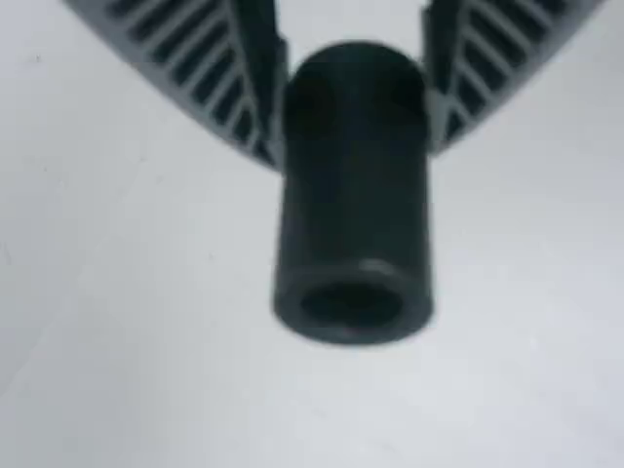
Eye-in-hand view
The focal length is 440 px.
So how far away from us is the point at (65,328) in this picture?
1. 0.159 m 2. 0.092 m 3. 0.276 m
3. 0.276 m
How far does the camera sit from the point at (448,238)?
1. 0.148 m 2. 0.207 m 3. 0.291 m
3. 0.291 m
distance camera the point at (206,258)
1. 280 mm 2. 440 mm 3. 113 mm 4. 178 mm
1. 280 mm
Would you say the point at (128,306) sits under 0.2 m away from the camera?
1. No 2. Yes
1. No
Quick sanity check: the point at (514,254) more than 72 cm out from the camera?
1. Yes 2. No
2. No
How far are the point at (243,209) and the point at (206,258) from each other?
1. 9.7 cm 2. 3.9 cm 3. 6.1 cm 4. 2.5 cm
2. 3.9 cm
